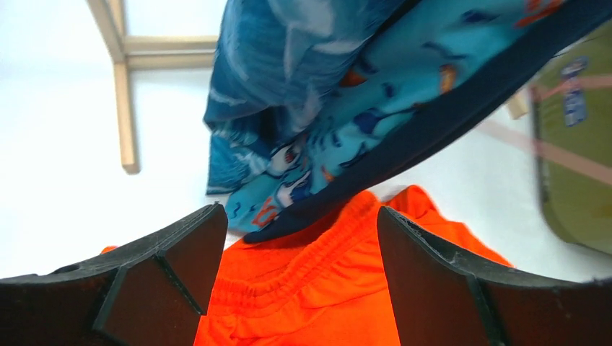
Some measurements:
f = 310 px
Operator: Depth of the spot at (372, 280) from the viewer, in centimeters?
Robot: 32 cm
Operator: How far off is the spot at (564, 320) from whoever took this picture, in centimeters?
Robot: 4 cm
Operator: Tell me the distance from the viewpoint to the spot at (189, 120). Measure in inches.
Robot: 14 in
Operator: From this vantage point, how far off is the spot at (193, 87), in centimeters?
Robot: 38 cm
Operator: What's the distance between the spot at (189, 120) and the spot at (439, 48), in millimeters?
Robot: 298 mm
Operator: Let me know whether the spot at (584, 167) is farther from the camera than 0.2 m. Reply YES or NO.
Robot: YES
